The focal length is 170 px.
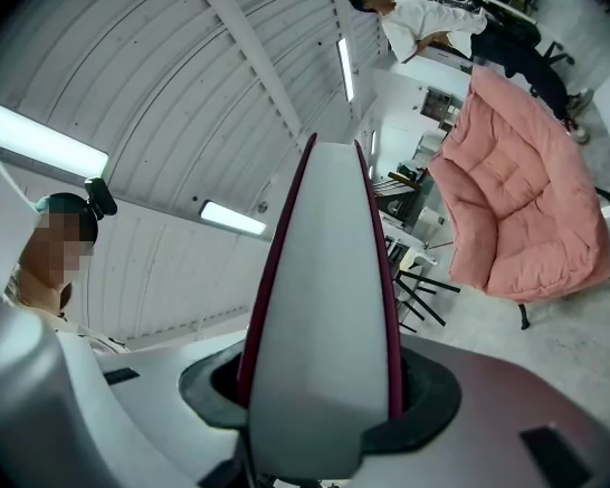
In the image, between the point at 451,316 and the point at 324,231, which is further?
the point at 451,316

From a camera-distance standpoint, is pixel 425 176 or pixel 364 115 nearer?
pixel 364 115

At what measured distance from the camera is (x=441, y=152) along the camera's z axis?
68.3 cm

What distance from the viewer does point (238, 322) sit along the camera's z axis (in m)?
3.789

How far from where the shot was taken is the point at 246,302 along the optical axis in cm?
408.4

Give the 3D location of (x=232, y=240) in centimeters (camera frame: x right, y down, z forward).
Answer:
(-117.3, -5.7, 266.8)

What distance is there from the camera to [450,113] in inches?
100.01

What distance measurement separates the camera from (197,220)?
186.7 cm

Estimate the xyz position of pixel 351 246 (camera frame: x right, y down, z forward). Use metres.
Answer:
(0.025, 0.001, 0.088)

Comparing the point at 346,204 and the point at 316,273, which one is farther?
the point at 346,204

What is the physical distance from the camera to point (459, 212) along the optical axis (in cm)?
60.3

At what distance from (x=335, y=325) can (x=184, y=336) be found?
3.393 meters

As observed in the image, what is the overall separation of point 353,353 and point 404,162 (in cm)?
635.6

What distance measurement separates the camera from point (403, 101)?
10.582ft

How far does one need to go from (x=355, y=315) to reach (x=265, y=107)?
8.561 feet

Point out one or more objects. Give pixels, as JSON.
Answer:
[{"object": "chair", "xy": [526, 213]}]

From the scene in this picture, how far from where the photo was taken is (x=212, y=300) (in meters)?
2.937

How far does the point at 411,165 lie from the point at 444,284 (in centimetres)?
512.2
